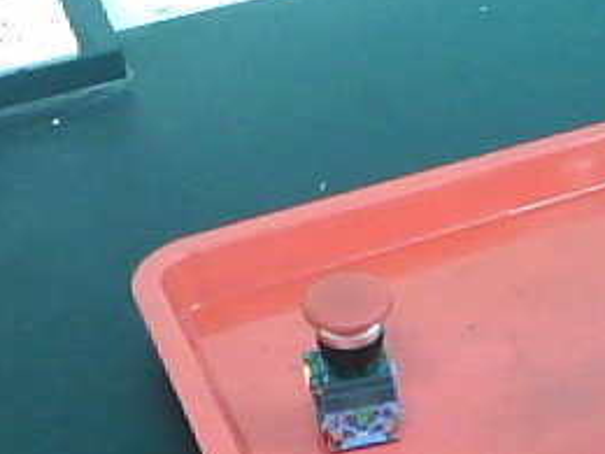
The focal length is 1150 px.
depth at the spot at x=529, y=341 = 0.565m.
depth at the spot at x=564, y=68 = 0.817m.
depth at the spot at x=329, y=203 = 0.639m.
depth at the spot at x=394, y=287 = 0.615m.
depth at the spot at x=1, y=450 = 0.545m.
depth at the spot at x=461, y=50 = 0.859m.
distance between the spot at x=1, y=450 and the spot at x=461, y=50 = 0.473m.
